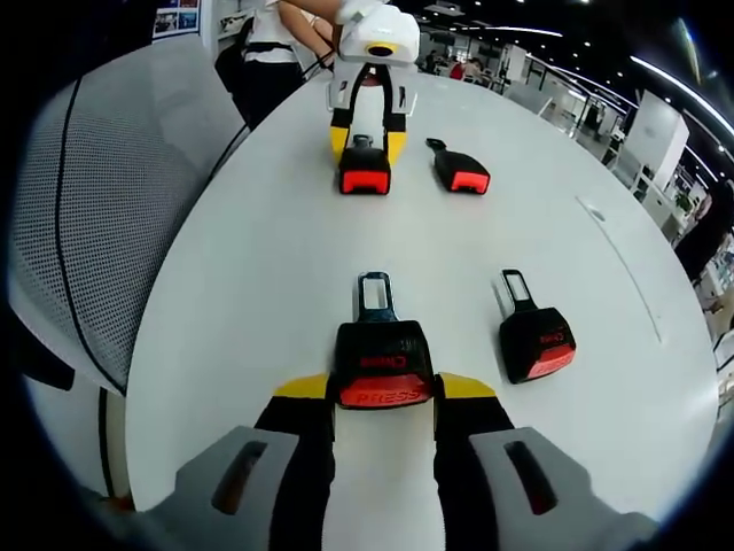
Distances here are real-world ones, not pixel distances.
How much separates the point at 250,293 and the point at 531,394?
0.688ft

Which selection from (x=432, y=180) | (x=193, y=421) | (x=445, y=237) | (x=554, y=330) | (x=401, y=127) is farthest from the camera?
(x=432, y=180)

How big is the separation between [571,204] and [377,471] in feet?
1.444

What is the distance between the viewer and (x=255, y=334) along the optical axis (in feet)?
0.458

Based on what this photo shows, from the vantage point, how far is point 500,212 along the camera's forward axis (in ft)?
0.799

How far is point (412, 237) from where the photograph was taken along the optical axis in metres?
0.205

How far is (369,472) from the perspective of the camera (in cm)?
9.7

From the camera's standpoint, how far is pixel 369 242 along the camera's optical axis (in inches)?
7.73

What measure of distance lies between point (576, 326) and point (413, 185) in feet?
0.732

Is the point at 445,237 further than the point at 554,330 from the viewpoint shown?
Yes

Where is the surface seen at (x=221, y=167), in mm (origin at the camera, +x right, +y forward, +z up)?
(-215, 271, 149)

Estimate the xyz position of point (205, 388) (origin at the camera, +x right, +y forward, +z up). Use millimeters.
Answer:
(-105, 112, -72)

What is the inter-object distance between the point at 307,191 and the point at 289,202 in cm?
2.5

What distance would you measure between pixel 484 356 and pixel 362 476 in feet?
0.349

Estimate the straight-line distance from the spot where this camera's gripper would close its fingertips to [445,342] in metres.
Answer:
0.050

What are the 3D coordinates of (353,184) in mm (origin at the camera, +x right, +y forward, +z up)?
(-20, 220, 84)

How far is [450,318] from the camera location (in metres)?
0.159

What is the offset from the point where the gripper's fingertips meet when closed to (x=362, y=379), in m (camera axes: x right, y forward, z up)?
(-0.010, -0.015, 0.009)

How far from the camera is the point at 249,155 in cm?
29.0

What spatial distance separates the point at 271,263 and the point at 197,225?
110 mm

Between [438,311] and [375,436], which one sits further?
[438,311]

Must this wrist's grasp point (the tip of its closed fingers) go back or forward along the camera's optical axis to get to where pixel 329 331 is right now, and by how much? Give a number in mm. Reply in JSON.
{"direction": "forward", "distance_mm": 22}

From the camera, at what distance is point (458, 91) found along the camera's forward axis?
2.702 feet

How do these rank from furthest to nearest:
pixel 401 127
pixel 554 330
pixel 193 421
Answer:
pixel 401 127 → pixel 554 330 → pixel 193 421

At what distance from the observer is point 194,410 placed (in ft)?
0.331

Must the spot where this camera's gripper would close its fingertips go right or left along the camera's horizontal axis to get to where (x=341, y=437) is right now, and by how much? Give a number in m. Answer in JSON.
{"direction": "left", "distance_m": 0.022}

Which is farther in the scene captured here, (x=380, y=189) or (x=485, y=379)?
(x=380, y=189)
